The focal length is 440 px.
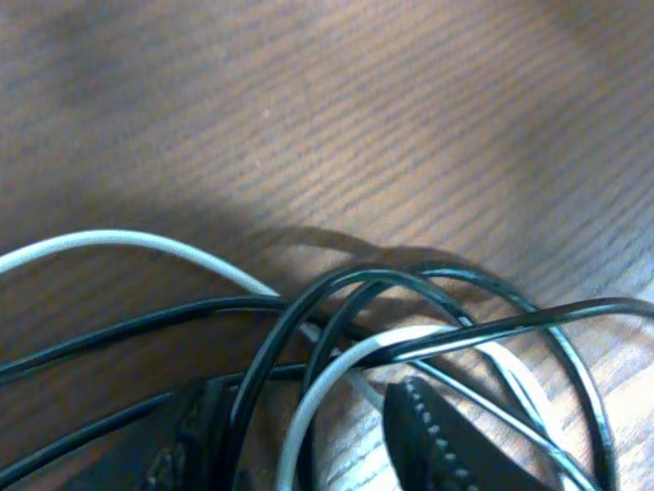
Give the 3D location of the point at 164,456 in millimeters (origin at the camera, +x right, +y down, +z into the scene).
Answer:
(-24, 31, 64)

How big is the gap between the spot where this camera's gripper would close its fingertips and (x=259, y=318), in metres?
0.023

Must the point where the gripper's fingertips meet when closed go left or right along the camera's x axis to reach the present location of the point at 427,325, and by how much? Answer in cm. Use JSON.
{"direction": "right", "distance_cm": 3.2}

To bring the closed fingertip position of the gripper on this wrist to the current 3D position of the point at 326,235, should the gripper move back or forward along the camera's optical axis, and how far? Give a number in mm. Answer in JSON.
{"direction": "forward", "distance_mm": 22}

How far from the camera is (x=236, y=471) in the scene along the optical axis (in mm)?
97

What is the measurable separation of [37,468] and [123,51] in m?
0.098

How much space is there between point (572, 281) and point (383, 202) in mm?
65

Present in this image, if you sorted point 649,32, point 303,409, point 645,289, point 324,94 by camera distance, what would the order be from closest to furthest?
1. point 303,409
2. point 324,94
3. point 645,289
4. point 649,32

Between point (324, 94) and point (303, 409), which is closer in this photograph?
point (303, 409)

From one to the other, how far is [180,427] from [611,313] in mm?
130

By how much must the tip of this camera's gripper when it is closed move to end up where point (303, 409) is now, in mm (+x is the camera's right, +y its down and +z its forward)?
(0, 4, 7)

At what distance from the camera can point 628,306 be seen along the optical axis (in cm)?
14.0

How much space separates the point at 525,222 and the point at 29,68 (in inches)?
5.52

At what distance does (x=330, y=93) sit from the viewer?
4.91 inches

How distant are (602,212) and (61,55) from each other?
0.163 metres

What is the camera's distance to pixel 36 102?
10.1 centimetres

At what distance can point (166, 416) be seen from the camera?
0.071 m

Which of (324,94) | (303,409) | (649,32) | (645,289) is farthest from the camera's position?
(649,32)

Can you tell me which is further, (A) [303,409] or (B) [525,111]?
(B) [525,111]

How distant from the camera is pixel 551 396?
128 mm

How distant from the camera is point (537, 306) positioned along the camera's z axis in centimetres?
13.2

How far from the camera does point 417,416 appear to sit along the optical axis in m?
0.082

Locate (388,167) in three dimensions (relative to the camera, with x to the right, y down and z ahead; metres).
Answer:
(0.017, -0.022, 0.126)

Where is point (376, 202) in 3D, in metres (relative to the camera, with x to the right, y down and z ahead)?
(0.013, -0.012, 0.123)

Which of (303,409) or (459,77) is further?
(459,77)

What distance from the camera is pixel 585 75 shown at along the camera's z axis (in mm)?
154
